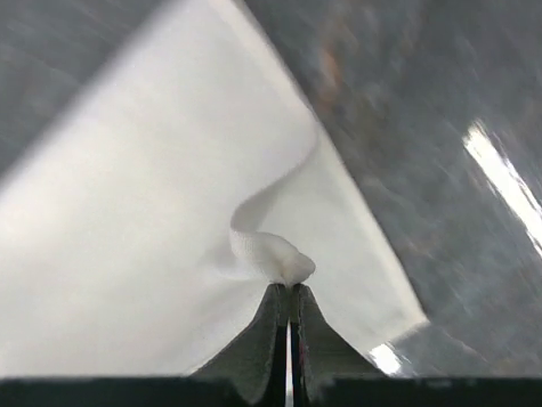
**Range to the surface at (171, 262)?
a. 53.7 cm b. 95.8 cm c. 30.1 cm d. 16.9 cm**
c. 30.1 cm

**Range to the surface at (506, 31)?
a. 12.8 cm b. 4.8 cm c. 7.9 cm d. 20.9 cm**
d. 20.9 cm

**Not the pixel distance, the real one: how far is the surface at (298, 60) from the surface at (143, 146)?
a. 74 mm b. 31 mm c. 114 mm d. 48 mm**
c. 114 mm

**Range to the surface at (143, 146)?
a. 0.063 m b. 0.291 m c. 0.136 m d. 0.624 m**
b. 0.291 m

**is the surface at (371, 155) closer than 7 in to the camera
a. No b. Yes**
a. No

